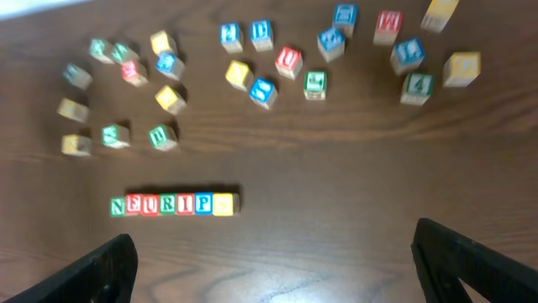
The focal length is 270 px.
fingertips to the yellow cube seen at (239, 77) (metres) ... 0.358
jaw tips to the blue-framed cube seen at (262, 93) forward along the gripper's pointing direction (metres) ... 0.330
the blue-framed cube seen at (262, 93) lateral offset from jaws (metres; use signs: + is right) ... -0.008
